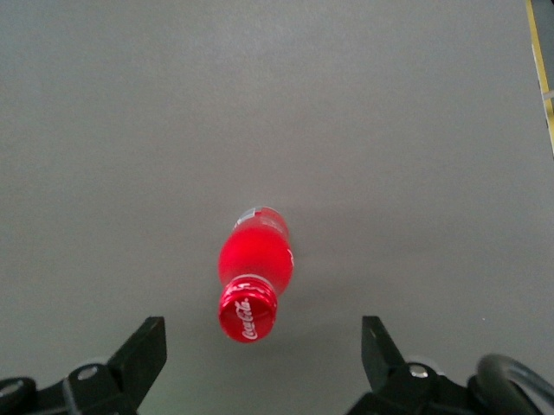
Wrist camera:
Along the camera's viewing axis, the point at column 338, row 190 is 33.5 cm out.
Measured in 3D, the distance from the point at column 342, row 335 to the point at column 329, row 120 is 22.6 cm.
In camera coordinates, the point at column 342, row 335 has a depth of 35.7 cm.
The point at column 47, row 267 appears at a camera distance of 33.1 cm.
